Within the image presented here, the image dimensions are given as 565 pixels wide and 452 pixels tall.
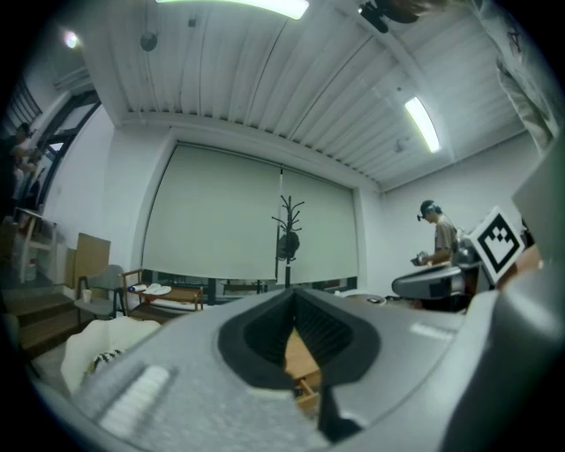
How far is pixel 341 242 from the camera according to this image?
7.452ft

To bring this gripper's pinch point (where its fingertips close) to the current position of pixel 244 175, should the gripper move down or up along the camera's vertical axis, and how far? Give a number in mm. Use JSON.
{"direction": "up", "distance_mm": 724}

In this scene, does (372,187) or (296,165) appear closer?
(296,165)

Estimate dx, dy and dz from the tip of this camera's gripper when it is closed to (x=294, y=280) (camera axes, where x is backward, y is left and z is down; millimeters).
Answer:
(-1661, -102, 764)

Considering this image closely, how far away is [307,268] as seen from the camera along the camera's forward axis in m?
1.889

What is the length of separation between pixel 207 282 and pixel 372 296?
7.316ft

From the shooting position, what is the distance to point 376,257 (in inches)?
92.68

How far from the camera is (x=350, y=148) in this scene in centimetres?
196.1

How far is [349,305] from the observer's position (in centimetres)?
7.4

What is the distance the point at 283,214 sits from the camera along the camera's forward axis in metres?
1.918

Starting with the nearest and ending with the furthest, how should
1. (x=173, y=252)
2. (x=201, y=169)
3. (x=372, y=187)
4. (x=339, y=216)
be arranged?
(x=173, y=252) → (x=201, y=169) → (x=339, y=216) → (x=372, y=187)

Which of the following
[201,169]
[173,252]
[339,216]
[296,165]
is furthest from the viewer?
[339,216]

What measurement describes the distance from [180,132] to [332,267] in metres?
3.073

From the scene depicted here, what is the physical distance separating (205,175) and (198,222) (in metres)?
0.648

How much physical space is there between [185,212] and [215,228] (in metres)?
0.422

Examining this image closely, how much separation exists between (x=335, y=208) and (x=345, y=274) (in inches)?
47.62

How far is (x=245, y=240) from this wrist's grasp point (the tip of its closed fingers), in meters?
1.604

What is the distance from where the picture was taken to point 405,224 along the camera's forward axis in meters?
2.338

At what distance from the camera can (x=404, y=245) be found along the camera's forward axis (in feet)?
7.516

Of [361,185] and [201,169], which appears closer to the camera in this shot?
[201,169]

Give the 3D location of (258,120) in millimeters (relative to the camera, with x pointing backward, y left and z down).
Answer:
(-1587, 401, -1440)

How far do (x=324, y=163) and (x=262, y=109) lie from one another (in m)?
1.283

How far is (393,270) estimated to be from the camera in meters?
2.407

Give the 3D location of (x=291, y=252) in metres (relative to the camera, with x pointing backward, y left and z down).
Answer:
(-1.310, -0.052, 0.300)

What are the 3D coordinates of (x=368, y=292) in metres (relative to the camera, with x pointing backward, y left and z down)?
(-2.082, -1.533, 1.323)

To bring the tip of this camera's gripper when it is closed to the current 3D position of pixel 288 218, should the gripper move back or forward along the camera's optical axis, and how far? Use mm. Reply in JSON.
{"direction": "forward", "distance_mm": 1282}

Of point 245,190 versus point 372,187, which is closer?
point 245,190
